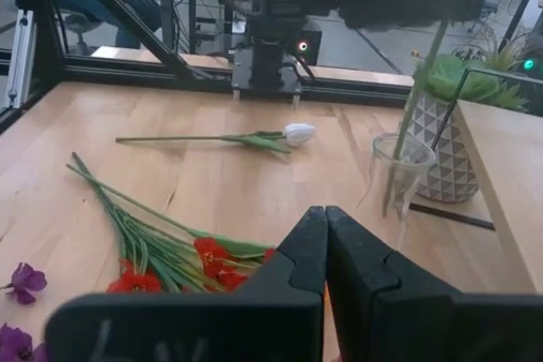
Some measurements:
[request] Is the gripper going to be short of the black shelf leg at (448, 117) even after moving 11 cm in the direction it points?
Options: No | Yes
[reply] Yes
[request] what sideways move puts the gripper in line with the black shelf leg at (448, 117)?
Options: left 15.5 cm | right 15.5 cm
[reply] right 15.5 cm
